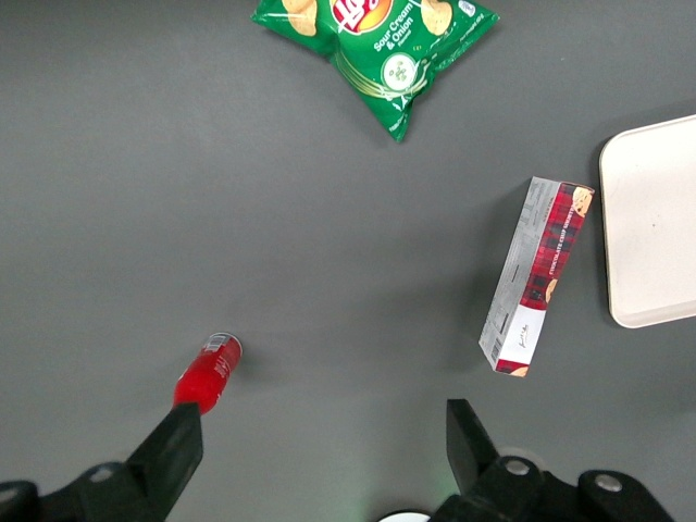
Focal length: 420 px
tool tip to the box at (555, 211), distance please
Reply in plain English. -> I'd put it at 0.390 m.
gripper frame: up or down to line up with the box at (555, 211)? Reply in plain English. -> Move the gripper up.
